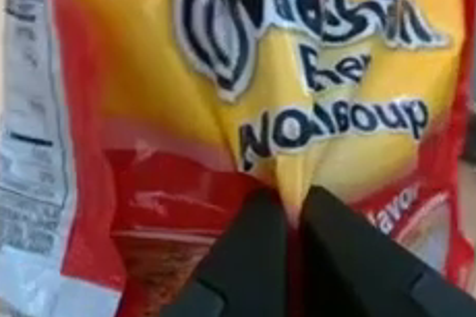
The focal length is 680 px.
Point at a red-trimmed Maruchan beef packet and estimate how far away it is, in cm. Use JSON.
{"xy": [228, 69], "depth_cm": 10.4}
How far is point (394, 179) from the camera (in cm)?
11.5
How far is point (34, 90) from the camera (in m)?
0.11
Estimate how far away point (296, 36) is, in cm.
10.7
